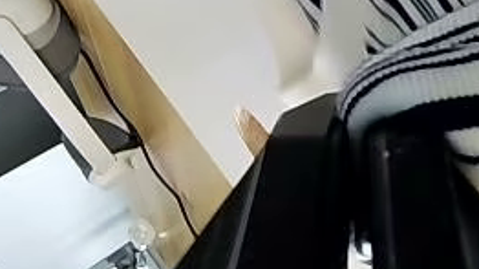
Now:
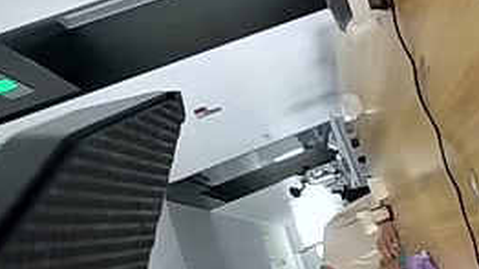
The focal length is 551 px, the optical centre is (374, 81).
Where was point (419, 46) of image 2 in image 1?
[177, 182]
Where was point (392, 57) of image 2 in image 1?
[159, 188]
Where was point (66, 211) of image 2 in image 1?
on the gripper
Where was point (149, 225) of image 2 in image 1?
on the gripper
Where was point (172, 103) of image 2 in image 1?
on the gripper
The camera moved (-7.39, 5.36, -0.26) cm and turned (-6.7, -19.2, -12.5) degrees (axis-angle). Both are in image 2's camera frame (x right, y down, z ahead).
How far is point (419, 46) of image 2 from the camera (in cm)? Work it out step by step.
Match in image 1: (177, 182)
Lens distortion: small
With the camera's turn undone = (177, 182) rotated by (6.7, 19.2, 12.5) degrees = (360, 90)
Parallax in x = 360 - 419 = -59 px
Pixels from centre = 360 - 374 = -14 px
Depth = (focal length × move right - pixels from centre × move ahead) / parallax = (551 × (-7.39) - (-14) × (-0.26)) / (-59) = (-4071.89 - 3.64) / (-59) = -4075.53 / (-59) = 69.1 cm
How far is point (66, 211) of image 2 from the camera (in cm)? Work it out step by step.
Match in image 1: it moves with the camera, so can't triangulate
Depth by eye ≈ 6.6 cm
